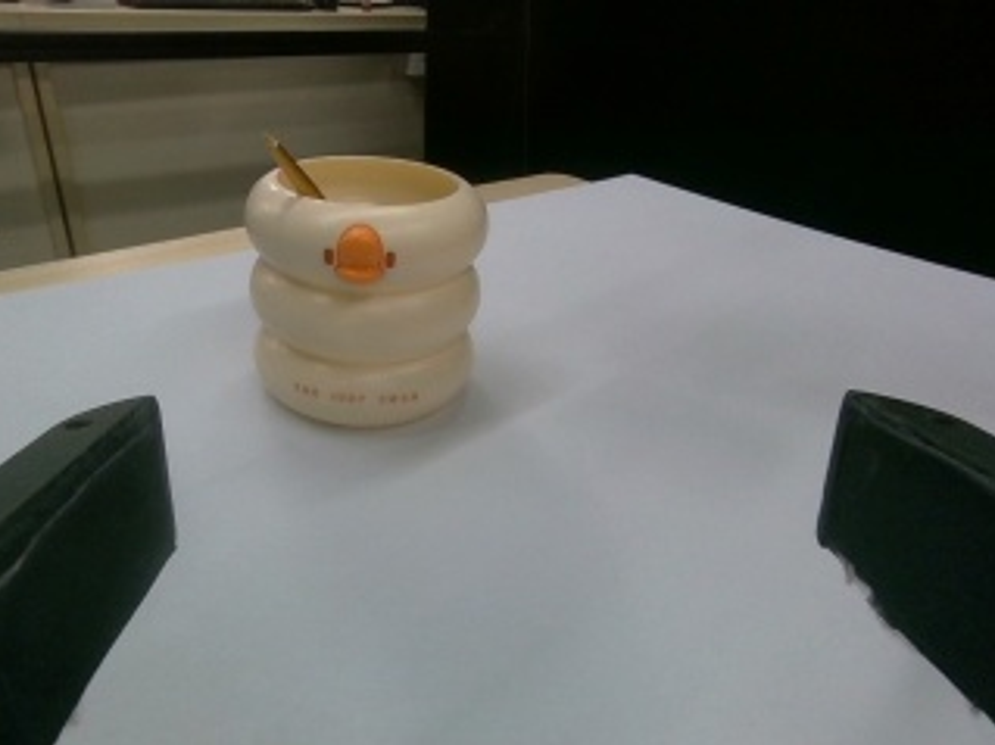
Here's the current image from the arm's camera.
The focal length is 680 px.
> I need the width of the cup.
3.9 in
> From where this photo was taken, how far away is the cup?
10.1 in
